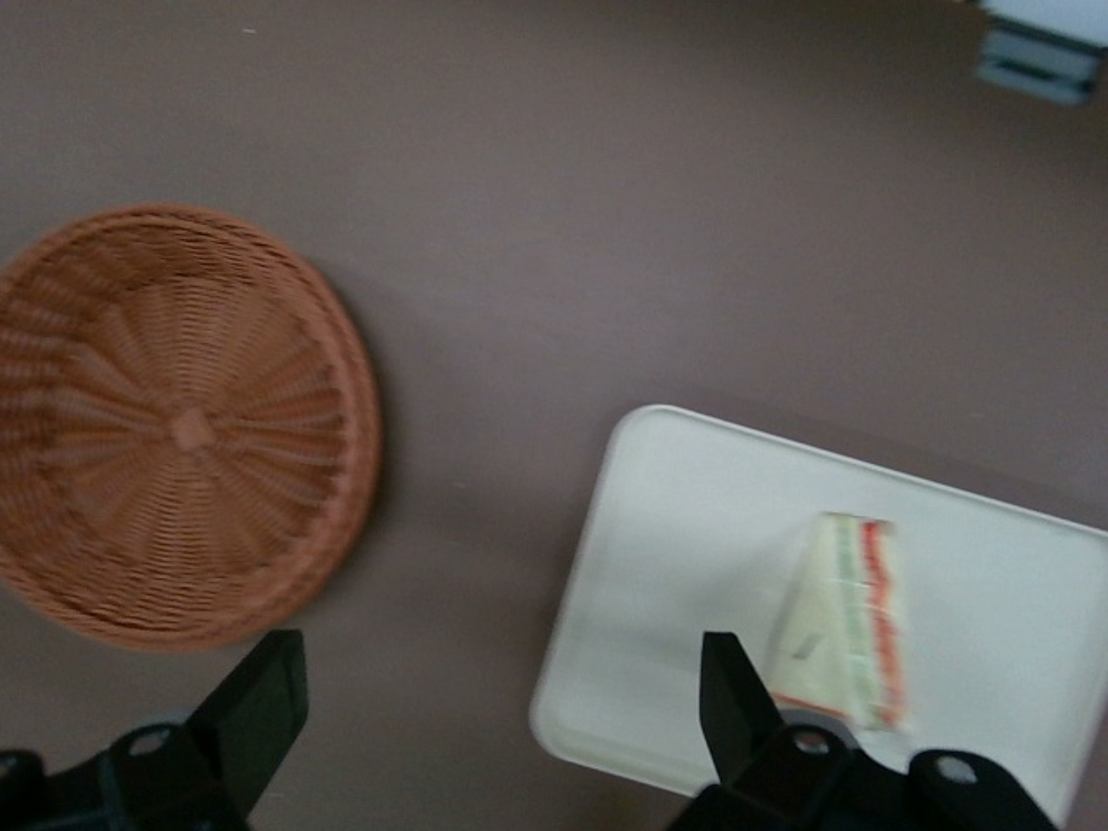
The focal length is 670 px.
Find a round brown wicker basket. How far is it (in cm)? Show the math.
Pixel: (191, 414)
Edges: (190, 208), (190, 648)
Size in pixels = 648 - 208 = 440 px
Real size ~ 28.7 cm
Depth = focal length * real size / size in pixels = 670 * 28.7 / 440 = 43.7 cm
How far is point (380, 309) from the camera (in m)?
0.480
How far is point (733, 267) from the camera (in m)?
0.469
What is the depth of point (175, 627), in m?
0.448
